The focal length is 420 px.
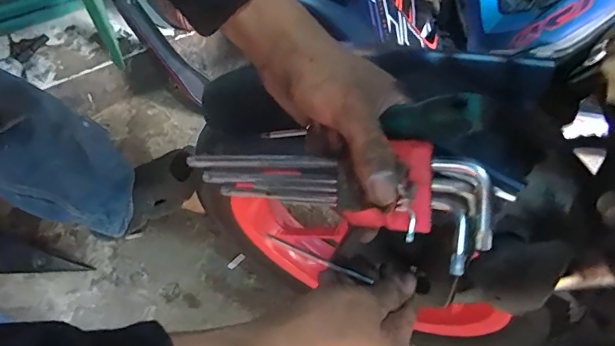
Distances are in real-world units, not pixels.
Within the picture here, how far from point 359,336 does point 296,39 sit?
0.617ft

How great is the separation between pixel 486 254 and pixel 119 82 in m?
0.893

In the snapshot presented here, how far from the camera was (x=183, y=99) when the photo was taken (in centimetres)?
98.8

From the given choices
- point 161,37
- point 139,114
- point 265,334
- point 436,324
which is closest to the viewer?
point 265,334

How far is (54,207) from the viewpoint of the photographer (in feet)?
2.280

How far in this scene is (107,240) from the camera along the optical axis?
2.737ft

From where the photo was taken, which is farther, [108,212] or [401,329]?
[108,212]

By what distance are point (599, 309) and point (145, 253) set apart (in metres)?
0.754

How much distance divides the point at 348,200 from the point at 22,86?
52.1 cm

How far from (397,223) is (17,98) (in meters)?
0.541

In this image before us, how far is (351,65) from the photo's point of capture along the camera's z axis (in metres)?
0.239

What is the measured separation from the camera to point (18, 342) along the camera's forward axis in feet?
0.666

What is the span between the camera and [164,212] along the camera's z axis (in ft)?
2.569

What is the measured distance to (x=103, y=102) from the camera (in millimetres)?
960

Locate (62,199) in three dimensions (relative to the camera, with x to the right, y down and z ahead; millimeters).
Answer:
(-400, 43, 689)

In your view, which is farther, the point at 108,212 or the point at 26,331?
the point at 108,212

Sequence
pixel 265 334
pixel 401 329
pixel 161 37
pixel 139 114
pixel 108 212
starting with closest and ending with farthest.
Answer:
pixel 265 334, pixel 401 329, pixel 108 212, pixel 161 37, pixel 139 114

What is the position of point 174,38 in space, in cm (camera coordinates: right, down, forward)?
(-30.4, -30.7, 96.3)

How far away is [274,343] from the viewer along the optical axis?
248 mm

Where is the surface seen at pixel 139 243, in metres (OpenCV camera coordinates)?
(-0.338, 0.142, 0.848)

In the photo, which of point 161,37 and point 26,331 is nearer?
point 26,331

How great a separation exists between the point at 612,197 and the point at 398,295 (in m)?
0.152

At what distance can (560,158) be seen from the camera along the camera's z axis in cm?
38.2
